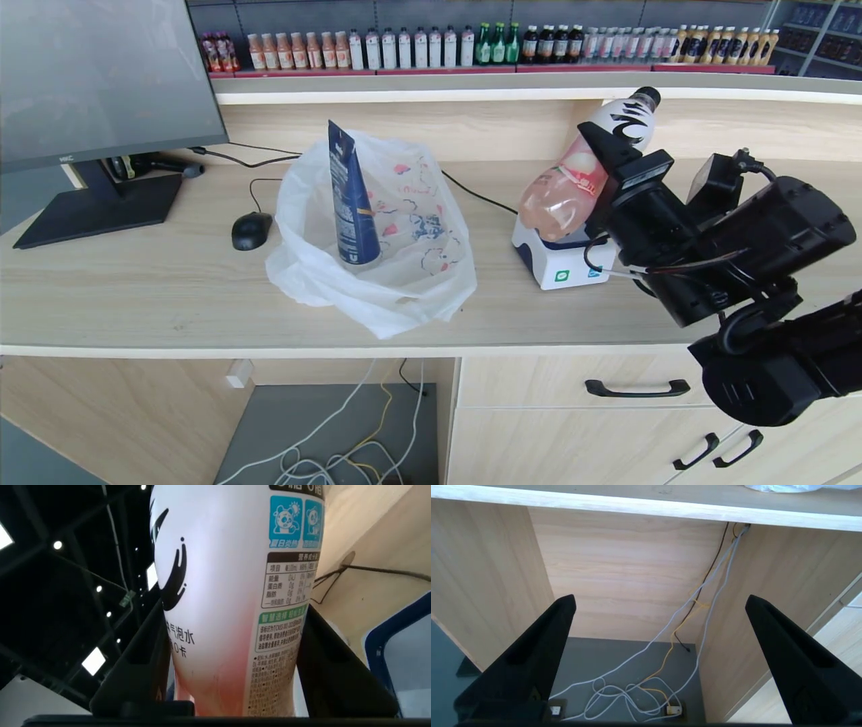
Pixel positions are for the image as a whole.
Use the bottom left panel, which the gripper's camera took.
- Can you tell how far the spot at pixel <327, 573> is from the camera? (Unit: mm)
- Estimated at 488 mm.
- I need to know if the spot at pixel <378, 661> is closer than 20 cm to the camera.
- No
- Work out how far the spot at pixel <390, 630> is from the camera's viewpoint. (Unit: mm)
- Roughly 286 mm from the viewpoint.
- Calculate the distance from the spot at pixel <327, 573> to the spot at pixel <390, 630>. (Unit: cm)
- Around 22.8 cm.
